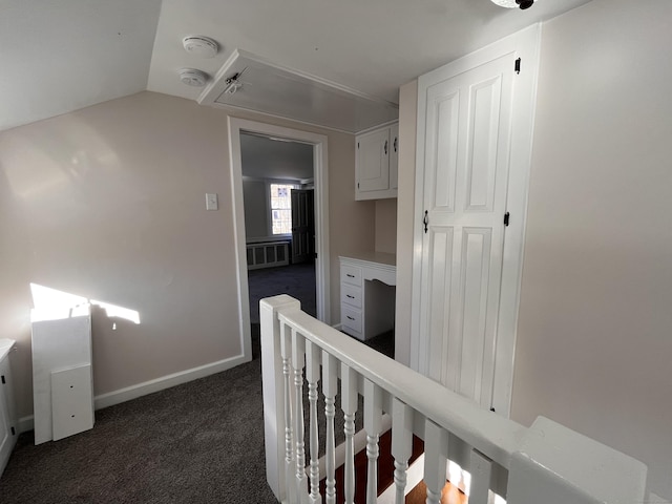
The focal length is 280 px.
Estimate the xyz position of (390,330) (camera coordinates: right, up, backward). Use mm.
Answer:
(612, -885, -3121)

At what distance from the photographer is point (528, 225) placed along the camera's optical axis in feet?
4.54

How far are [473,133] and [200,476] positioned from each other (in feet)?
7.55

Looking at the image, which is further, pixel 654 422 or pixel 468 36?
pixel 468 36

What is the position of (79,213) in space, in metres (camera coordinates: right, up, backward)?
(-1.62, 0.24, -1.74)

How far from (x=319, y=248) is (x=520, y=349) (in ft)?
6.20

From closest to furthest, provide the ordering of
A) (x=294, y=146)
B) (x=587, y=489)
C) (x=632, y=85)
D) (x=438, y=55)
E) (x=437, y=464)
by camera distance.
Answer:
(x=587, y=489), (x=437, y=464), (x=632, y=85), (x=438, y=55), (x=294, y=146)

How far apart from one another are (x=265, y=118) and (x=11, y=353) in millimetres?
2289

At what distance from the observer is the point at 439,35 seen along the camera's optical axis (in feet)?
4.48

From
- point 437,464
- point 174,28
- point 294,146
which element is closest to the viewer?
point 437,464

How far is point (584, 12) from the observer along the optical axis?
116cm

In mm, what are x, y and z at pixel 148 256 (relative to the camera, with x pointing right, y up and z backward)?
(-1341, -34, -1974)

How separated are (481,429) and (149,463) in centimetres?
177

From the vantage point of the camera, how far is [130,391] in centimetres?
196

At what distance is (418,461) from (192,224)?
2108 millimetres

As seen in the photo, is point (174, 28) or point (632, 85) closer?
point (632, 85)

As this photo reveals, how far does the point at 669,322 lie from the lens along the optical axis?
1.04 meters

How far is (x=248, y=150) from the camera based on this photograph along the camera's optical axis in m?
4.03

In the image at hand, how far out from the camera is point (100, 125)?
175cm

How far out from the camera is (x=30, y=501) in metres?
1.25

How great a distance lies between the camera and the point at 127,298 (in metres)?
1.92

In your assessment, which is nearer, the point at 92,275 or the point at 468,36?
the point at 468,36

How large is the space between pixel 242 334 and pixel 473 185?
2.11 metres
